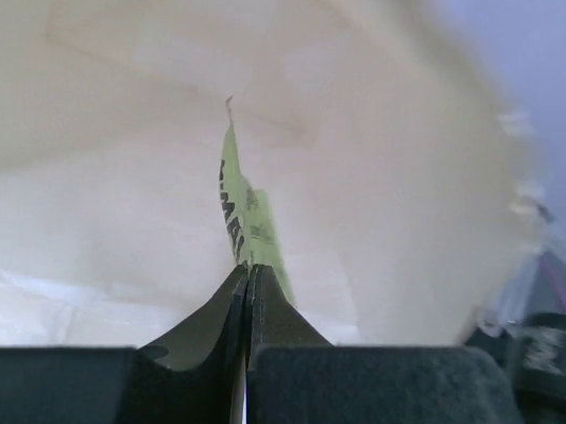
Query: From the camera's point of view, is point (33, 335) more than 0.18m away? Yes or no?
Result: Yes.
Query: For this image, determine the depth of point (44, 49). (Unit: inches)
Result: Around 14in.
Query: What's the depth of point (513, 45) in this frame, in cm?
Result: Around 45cm.
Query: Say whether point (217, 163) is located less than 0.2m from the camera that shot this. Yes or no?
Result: No.
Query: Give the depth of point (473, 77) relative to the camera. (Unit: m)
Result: Around 0.50m.
